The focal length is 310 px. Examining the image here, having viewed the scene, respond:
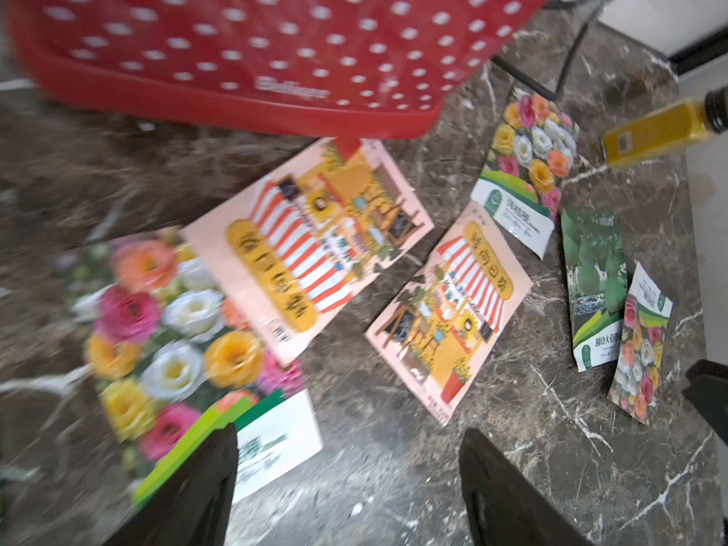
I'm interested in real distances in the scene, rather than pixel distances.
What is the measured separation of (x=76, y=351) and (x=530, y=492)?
227mm

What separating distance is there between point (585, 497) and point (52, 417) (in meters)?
0.495

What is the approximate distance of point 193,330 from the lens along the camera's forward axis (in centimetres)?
19.5

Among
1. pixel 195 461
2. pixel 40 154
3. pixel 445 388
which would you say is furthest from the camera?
pixel 445 388

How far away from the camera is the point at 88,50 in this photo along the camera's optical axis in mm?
140

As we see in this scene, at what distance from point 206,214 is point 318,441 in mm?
173

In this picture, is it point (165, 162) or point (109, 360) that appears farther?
point (165, 162)

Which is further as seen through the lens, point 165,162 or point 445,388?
point 445,388

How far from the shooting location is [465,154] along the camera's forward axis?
315 mm

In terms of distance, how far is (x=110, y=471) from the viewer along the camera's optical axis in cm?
17.0

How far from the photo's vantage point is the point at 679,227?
501 millimetres

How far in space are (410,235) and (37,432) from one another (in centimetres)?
27.5

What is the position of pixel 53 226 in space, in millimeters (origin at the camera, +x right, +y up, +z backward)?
(-182, 25, -167)

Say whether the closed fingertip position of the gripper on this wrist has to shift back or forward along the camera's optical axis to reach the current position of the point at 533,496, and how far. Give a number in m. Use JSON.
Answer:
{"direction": "back", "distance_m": 0.025}

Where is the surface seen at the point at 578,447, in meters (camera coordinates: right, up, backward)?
(0.241, -0.185, -0.362)

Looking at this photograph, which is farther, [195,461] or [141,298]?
[141,298]

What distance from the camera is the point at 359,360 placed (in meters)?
0.248

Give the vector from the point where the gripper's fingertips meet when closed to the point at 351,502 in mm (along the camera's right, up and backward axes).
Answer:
(-4, -116, -142)

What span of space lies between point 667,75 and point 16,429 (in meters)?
0.853

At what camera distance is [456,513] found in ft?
0.920

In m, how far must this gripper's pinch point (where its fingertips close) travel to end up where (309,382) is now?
0.140

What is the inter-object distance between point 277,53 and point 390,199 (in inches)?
5.47

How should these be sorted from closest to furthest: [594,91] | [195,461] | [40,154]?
[195,461] → [40,154] → [594,91]

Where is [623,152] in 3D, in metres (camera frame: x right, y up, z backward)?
(0.321, 0.141, -0.403)

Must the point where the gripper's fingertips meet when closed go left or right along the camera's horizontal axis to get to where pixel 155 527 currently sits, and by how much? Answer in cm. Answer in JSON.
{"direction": "left", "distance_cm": 3.5}

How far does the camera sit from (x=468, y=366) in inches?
11.58

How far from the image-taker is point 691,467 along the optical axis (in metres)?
0.469
